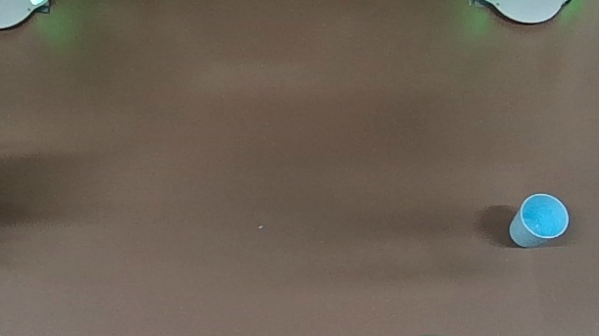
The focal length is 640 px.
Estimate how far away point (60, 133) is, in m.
1.198
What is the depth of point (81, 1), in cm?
129.3
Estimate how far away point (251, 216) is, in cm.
113.5
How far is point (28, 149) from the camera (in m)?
1.189
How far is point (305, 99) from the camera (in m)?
1.207
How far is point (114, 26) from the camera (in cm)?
127.1
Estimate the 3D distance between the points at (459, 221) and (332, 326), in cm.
29.3
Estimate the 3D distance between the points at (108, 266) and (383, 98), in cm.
59.4
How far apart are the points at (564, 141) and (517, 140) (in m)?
0.088
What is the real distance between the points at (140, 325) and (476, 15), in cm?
88.4
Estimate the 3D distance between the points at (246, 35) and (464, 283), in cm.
62.1
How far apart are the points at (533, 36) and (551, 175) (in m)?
0.296
